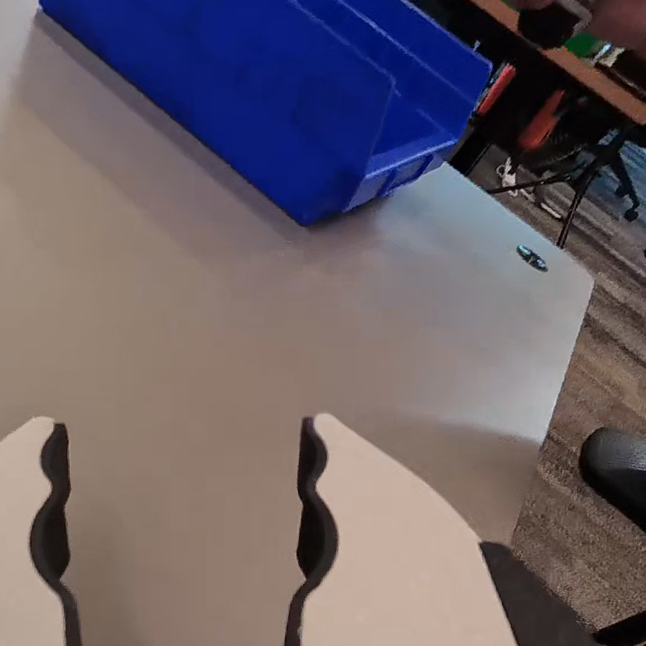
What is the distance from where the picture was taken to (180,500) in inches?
9.01

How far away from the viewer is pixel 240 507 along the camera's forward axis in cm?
24.3

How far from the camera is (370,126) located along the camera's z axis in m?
0.411

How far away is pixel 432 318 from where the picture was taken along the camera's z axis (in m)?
0.461

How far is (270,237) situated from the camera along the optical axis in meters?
0.423
